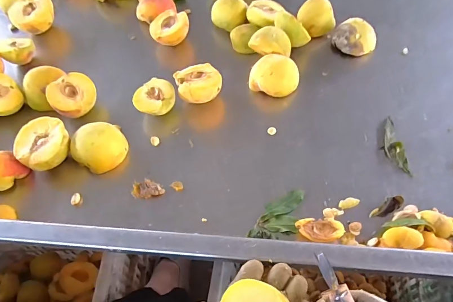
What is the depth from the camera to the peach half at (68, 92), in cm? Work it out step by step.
Edges: (45, 94), (97, 94)
Actual span parallel to the image plane ≈ 7.4 cm
Span in the image = 97 − 45 = 52 px
Focal length ≈ 330 px
Distance = focal length × actual span ÷ span in the image = 330 × 7.4 ÷ 52 = 47.0 cm
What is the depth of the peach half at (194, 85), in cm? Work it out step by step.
Edges: (173, 78), (222, 78)
Actual span parallel to the image plane ≈ 6.9 cm
Span in the image = 222 − 173 = 49 px
Distance = focal length × actual span ÷ span in the image = 330 × 6.9 ÷ 49 = 46.5 cm
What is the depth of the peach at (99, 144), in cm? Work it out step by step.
Edges: (70, 147), (128, 147)
Actual span parallel to the image plane ≈ 7.6 cm
Span in the image = 128 − 70 = 58 px
Distance = focal length × actual span ÷ span in the image = 330 × 7.6 ÷ 58 = 43.2 cm
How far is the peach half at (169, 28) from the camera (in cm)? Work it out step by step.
Edges: (149, 28), (189, 28)
Actual span parallel to the image plane ≈ 6.7 cm
Span in the image = 189 − 149 = 40 px
Distance = focal length × actual span ÷ span in the image = 330 × 6.7 ÷ 40 = 55.3 cm
